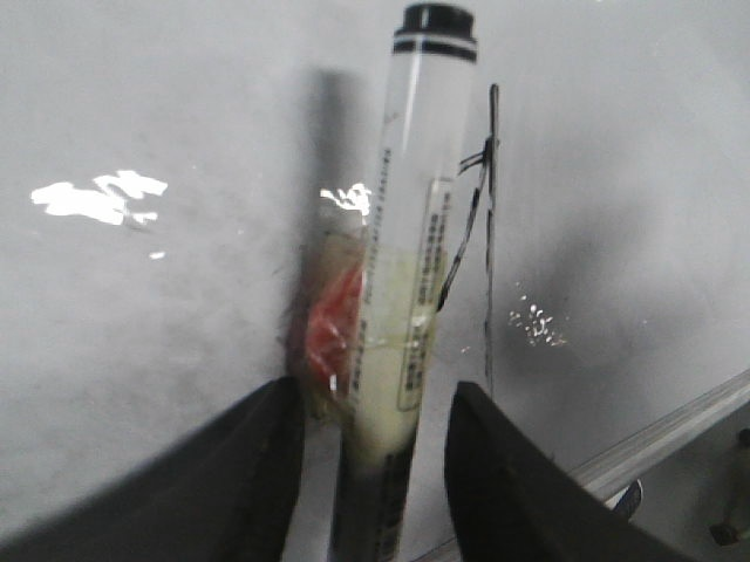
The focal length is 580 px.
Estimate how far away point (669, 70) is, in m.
0.21
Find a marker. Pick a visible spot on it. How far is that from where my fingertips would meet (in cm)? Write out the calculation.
Where the fingertips would meet: pixel (373, 421), depth ≈ 11.6 cm
Marker: pixel (434, 61), depth ≈ 9.8 cm
Forward = object depth − fingertip depth = 9.8 − 11.6 = -1.8 cm
Right of the fingertips ≈ 1.0 cm
Down from the fingertips ≈ -6.6 cm
Straight-line distance = √(forward² + right² + down²) = √((-1.8)² + 1.0² + (-6.6)²) = 6.9 cm
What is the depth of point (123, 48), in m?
0.09
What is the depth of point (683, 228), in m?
0.25
